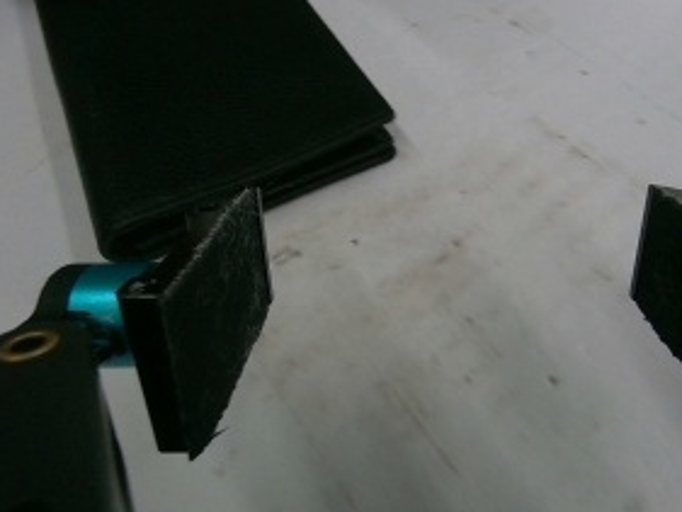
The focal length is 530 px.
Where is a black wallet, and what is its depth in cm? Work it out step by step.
Pixel: (222, 100)
Edge pixels: (66, 114), (339, 42)
Apparent size = √((339 - 66)² + (114 - 42)²) = 282 px
Actual size ≈ 9.1 cm
Depth = focal length × actual size / apparent size = 530 × 9.1 / 282 = 17.1 cm
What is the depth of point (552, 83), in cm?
19.5
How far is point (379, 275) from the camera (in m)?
0.152
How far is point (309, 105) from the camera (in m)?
0.166
